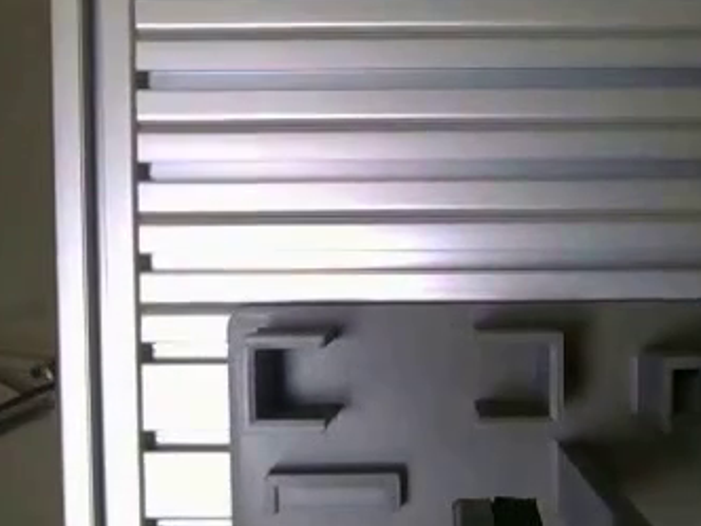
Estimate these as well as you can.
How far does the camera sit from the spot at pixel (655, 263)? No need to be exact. About 36 centimetres.
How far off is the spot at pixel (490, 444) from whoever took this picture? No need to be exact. About 36 centimetres.
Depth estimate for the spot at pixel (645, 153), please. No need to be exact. About 36 centimetres.
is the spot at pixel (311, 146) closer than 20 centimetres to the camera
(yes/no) No.
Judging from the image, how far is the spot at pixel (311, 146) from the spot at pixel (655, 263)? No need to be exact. About 16 centimetres.
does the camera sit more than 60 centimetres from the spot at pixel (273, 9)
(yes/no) No.
